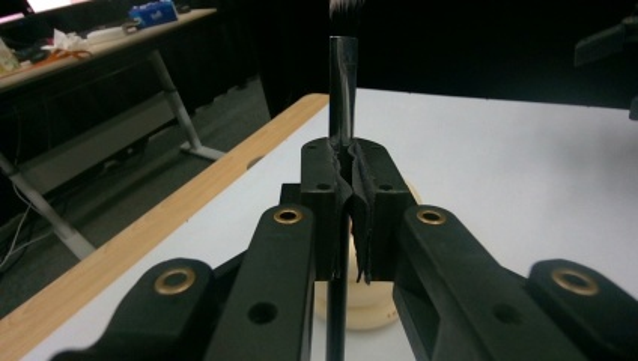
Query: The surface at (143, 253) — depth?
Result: 38.8 cm
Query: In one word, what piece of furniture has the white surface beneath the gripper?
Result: Table
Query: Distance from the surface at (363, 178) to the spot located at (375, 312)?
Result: 17.3 cm
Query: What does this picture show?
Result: A black robotic gripper holds a brush upright above a white-topped table, with another table in the dim background.
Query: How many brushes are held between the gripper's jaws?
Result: Just one
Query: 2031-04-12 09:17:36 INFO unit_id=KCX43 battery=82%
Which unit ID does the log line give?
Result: The unit ID in the log line is KCX43.
